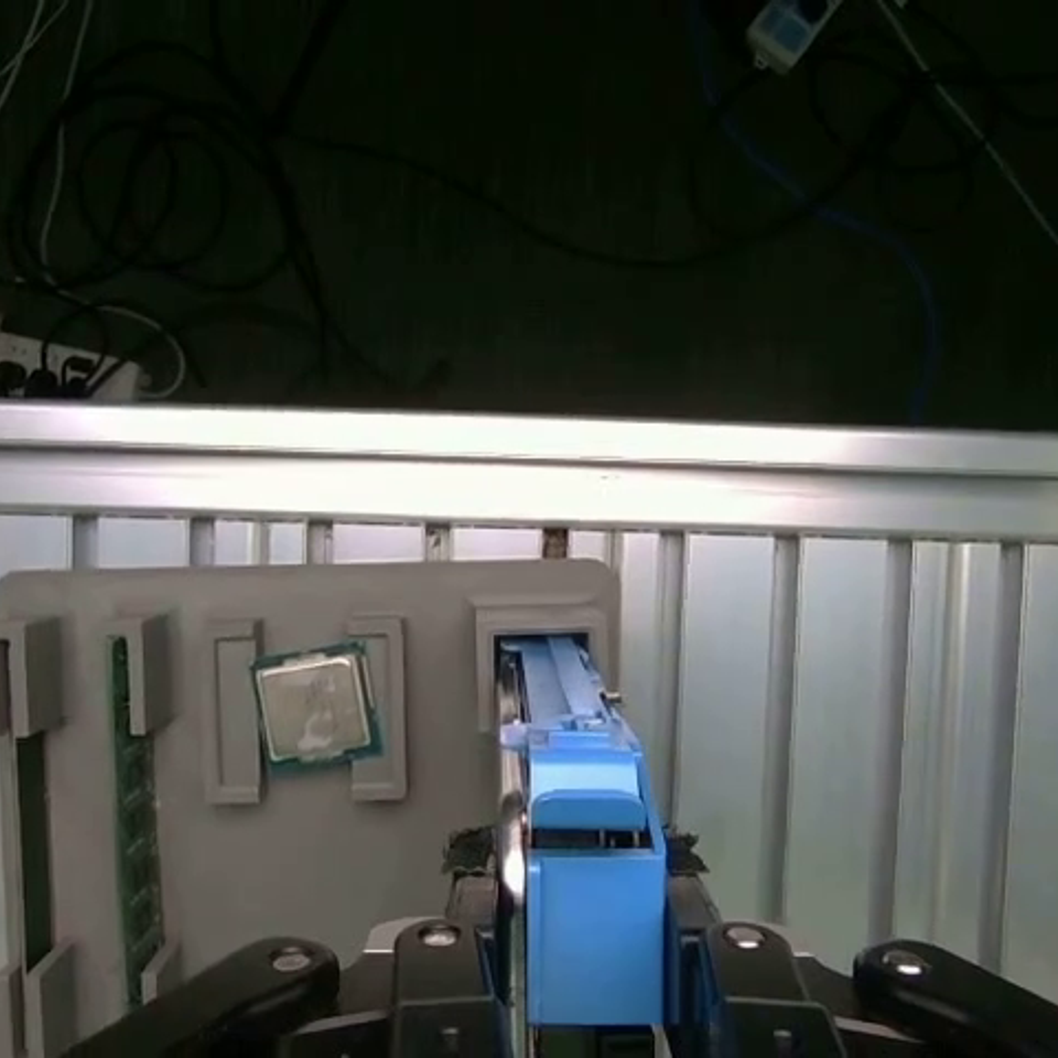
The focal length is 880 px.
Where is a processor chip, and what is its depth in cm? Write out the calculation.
Position in the image: (316, 693)
Edges: (307, 652), (325, 763)
Apparent size = √((325 − 307)² + (763 − 652)²) = 112 px
Actual size ≈ 3.6 cm
Distance from the camera = focal length × actual size / apparent size = 880 × 3.6 / 112 = 28.3 cm
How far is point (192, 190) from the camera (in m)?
1.085
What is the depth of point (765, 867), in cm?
30.4
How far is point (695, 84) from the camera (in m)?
1.091
